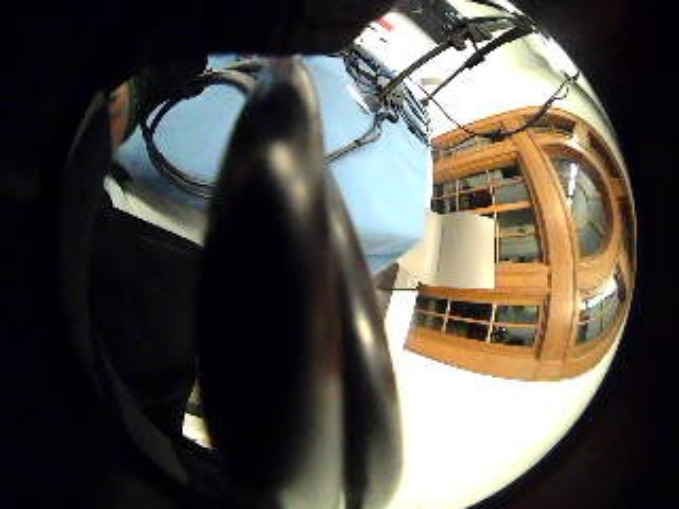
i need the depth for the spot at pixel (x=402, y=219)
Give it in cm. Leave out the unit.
24.4

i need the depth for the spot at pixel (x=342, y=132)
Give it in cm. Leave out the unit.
17.7

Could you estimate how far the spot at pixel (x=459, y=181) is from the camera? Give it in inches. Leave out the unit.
58.1

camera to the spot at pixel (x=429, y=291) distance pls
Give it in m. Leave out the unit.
1.146

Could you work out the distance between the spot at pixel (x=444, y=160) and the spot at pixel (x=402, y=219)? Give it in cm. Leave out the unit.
180.6

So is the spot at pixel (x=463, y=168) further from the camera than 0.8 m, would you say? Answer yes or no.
Yes

